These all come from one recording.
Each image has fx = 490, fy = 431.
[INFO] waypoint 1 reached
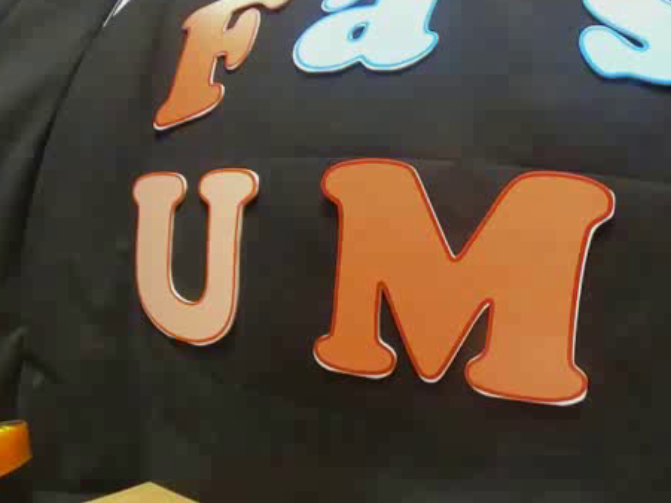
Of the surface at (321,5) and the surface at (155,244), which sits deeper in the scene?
the surface at (155,244)
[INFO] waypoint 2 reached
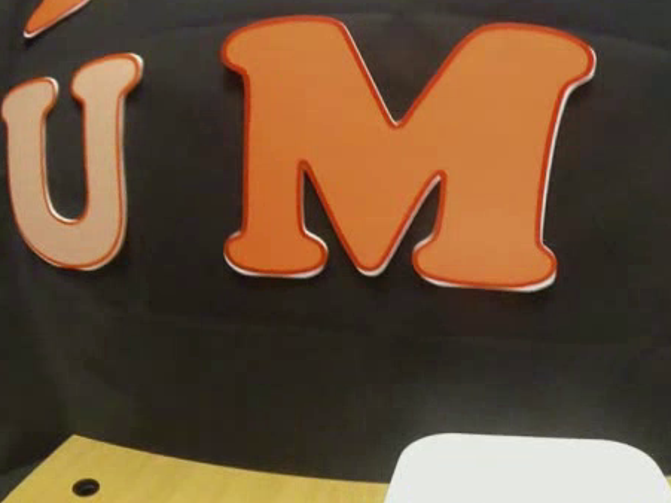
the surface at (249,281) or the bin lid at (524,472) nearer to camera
the bin lid at (524,472)
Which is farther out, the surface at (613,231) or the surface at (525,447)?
the surface at (613,231)
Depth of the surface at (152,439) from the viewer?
~69.4 centimeters
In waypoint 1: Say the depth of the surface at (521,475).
~49.2 centimeters
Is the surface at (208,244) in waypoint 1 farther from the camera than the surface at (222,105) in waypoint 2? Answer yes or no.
yes
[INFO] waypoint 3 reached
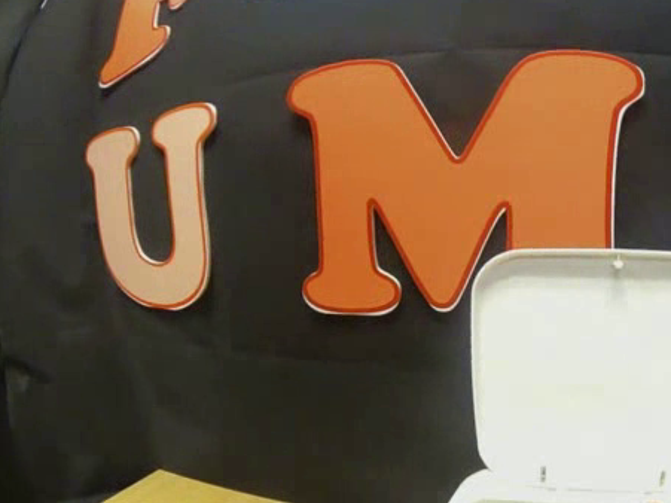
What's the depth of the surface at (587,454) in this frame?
~25.2 centimeters
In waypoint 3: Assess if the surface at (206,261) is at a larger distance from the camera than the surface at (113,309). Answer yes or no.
no
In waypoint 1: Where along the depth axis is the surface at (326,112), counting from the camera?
~60.5 centimeters
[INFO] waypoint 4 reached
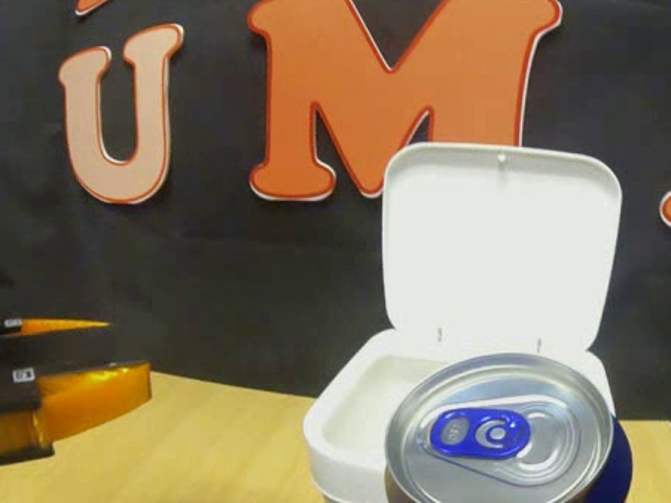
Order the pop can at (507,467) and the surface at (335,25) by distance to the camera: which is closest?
the pop can at (507,467)
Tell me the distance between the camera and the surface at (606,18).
~38.0 centimeters
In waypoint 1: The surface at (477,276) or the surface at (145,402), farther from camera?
the surface at (145,402)
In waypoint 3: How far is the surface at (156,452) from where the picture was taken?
~78.9 centimeters
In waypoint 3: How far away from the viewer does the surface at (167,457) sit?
~77.9 centimeters
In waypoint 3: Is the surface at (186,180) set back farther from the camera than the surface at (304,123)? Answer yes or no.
yes
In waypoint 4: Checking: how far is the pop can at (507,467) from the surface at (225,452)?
~63.5 centimeters
